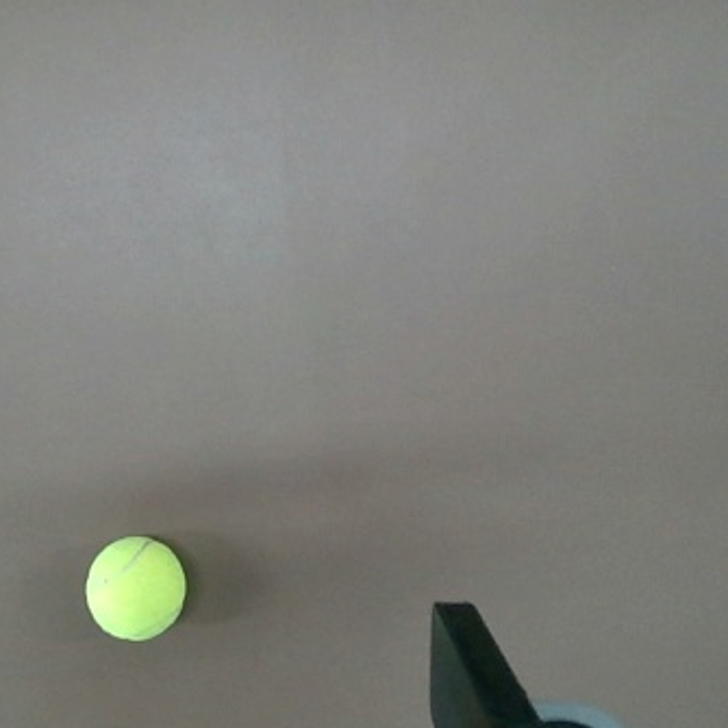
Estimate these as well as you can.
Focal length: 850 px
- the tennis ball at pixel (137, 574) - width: 65 millimetres.
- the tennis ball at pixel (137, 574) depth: 552 millimetres.
